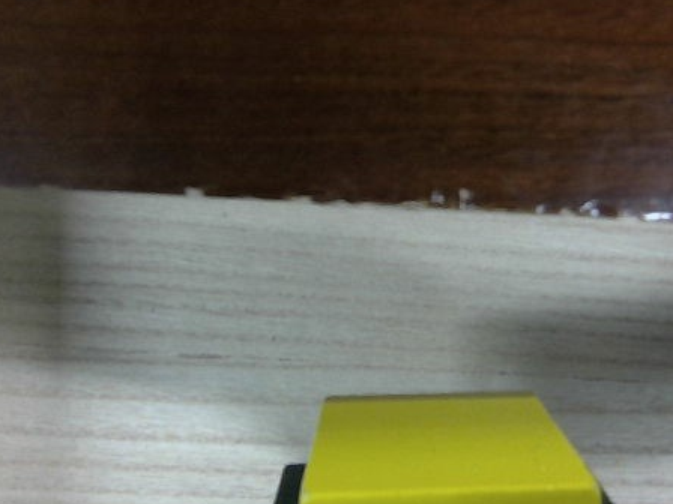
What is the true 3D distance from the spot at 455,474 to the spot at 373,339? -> About 9.7 cm.
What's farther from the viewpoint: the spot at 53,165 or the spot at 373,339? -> The spot at 373,339.
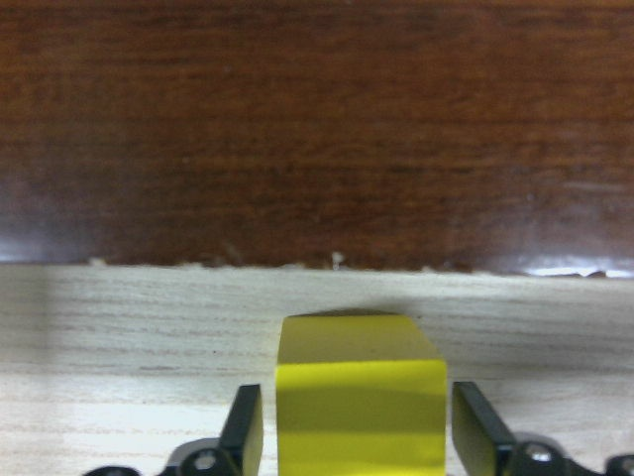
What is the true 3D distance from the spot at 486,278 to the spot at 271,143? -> About 12.4 cm.
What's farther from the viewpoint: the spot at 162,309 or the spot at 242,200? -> The spot at 162,309.
